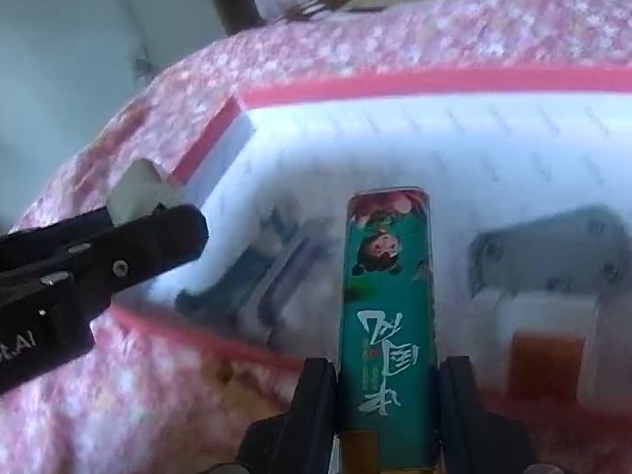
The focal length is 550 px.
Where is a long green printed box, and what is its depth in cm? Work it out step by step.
Location: (390, 330)
Opposite edges: (340, 338), (435, 339)
Size in pixels = √((435 - 340)² + (339 - 338)²) = 95 px
True size ≈ 2.2 cm
Distance = focal length · true size / size in pixels = 550 · 2.2 / 95 = 12.7 cm
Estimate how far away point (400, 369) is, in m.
0.119
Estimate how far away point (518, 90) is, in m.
0.281
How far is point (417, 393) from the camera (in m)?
0.115
